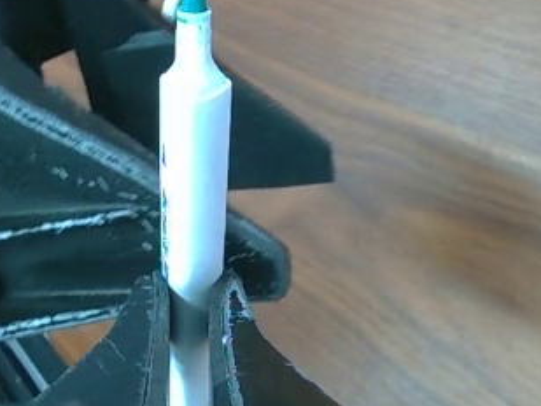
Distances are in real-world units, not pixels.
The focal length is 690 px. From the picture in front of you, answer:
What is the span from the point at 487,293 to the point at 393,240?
0.048 m

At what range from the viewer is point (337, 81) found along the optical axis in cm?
35.7

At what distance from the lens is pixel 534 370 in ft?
0.901

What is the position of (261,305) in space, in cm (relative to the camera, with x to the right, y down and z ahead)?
(-0.5, 5.3, 35.6)

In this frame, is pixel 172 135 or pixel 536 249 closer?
pixel 172 135

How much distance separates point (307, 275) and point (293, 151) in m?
0.143

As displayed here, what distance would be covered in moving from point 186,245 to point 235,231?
2.2 cm

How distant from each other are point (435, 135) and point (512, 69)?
0.138 ft

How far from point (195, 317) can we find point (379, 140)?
0.219 metres

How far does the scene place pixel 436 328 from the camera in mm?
300

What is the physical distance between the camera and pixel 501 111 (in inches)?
11.97

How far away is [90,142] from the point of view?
0.460 feet

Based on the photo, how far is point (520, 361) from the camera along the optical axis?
0.278 meters

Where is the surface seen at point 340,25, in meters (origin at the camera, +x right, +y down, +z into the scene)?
(0.036, -0.092, 0.364)

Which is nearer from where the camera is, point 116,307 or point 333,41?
point 116,307

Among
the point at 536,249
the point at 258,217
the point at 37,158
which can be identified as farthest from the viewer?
the point at 258,217

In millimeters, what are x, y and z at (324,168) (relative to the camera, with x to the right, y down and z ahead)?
(16, -10, 211)

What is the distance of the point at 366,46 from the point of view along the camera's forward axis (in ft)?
1.154

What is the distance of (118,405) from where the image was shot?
0.256 feet

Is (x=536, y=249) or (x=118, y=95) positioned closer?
(x=118, y=95)

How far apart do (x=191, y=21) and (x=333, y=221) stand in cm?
23.9

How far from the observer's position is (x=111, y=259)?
0.153 m

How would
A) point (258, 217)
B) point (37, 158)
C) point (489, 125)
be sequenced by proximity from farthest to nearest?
point (258, 217), point (489, 125), point (37, 158)
